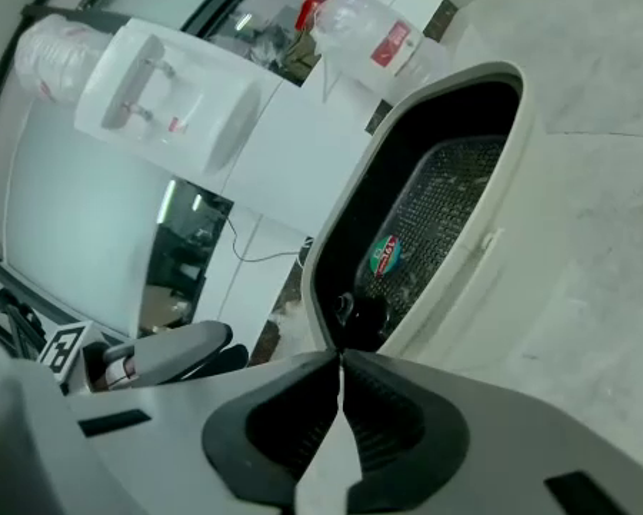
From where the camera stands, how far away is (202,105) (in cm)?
37.9

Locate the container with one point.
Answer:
(509, 162)

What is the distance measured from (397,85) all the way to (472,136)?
0.541m

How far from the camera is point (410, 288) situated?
0.207m

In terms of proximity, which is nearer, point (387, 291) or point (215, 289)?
point (387, 291)

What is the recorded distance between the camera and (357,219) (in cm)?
26.6

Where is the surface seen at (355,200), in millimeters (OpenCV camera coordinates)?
(41, -70, 258)

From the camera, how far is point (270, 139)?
42.2 cm

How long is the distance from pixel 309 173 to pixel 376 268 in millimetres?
307

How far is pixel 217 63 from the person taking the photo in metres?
0.346

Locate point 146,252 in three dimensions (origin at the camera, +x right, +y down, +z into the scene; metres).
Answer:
(-0.959, -0.014, 1.016)

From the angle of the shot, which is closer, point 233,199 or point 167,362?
point 167,362

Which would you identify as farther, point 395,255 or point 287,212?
point 287,212

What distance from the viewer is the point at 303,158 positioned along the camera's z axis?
0.452m

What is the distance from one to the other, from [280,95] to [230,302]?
0.733 m

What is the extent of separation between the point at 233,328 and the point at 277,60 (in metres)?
1.144

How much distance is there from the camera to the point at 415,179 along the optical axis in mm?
248

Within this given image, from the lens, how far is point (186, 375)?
0.475 feet
